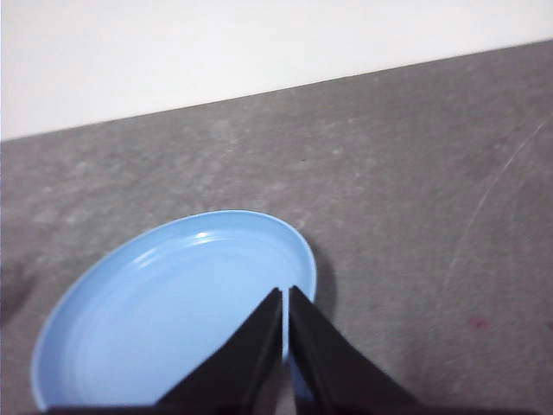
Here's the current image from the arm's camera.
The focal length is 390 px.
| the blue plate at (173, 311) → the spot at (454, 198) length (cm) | 25 |
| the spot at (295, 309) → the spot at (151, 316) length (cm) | 23 |
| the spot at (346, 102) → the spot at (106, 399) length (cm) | 48 |
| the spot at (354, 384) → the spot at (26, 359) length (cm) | 32 |
